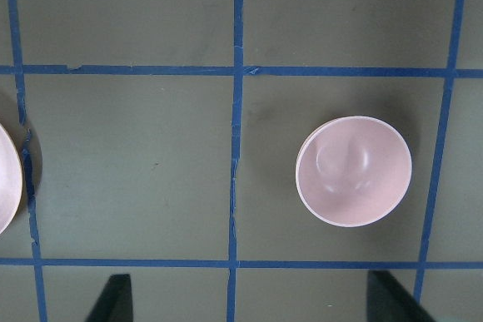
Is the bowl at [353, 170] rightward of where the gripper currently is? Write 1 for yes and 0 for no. 1
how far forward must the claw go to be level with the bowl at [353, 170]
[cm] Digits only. 29.1
